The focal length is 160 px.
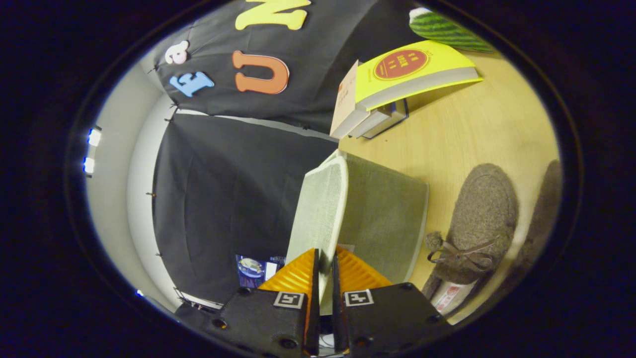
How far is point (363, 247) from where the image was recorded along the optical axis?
16.7 cm

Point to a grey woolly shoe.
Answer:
[477,218]

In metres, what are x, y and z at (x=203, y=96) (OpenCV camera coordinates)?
(-0.847, -0.721, 0.737)

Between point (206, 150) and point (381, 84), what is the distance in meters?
1.196

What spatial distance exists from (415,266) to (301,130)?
1.063 m

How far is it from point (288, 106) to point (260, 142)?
0.349 m

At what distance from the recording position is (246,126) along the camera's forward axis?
0.984 metres

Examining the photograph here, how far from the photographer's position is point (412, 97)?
304 mm

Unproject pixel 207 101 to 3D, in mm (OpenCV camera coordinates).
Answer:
(-838, -699, 802)

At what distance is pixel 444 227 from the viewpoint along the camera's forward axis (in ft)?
0.620

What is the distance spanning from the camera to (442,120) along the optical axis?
0.220m

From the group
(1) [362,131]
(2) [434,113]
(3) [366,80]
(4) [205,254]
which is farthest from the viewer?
(4) [205,254]

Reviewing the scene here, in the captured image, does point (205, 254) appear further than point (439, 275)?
Yes

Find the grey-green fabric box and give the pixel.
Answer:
(387, 218)

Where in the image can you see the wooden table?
[477, 134]

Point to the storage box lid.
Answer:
[320,209]

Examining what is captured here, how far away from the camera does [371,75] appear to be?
27.6 centimetres

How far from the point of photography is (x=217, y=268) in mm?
898

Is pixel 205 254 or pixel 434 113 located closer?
pixel 434 113

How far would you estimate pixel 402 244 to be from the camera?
194mm

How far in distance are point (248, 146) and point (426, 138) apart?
1.038m
